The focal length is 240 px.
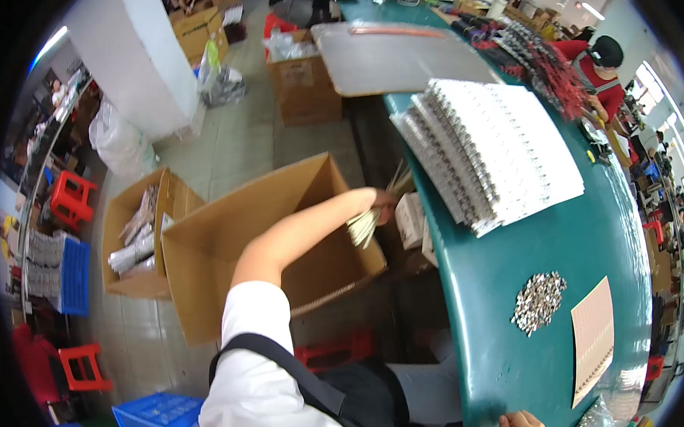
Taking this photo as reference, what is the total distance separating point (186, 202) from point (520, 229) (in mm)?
1074

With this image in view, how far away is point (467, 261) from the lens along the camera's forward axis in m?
0.324

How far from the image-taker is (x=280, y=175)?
2.108ft

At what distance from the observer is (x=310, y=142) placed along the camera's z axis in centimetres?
130.7

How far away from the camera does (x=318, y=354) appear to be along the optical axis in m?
0.808

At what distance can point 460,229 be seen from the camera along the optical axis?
1.139 feet

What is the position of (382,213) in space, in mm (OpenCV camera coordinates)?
(84, 1, 487)

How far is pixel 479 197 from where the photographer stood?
292 mm

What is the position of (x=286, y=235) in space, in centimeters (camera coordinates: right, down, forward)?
(-8.2, 3.3, 34.5)

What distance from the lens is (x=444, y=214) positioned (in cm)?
35.6

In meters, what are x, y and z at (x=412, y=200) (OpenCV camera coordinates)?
(0.125, -0.025, 0.409)

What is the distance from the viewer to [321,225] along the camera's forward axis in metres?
0.390

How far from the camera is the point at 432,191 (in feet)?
1.224

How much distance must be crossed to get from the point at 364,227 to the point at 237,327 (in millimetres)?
305

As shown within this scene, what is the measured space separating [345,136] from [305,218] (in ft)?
3.370

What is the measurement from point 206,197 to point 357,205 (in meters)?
1.075

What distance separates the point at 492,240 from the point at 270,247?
355 millimetres
